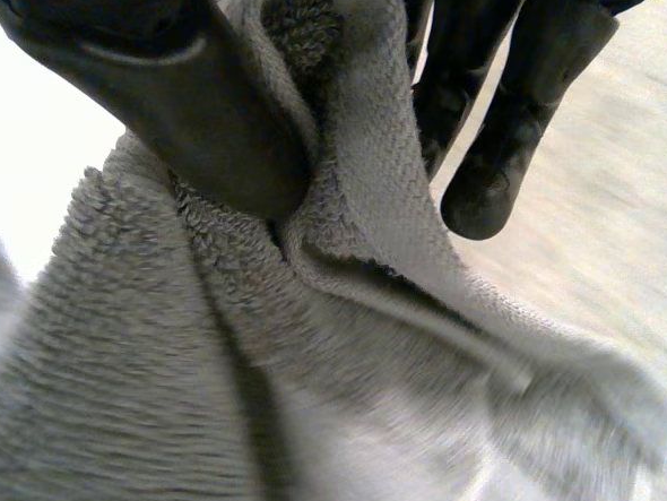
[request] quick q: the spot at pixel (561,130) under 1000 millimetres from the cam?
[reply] yep
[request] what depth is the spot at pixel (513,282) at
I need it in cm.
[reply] 55.4 centimetres
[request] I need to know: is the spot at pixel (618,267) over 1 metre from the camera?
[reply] nope
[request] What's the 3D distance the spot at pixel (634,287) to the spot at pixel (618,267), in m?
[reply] 0.027 metres
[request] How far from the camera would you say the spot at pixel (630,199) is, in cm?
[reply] 50.4 centimetres
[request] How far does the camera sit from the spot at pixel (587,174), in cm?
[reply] 52.4 centimetres
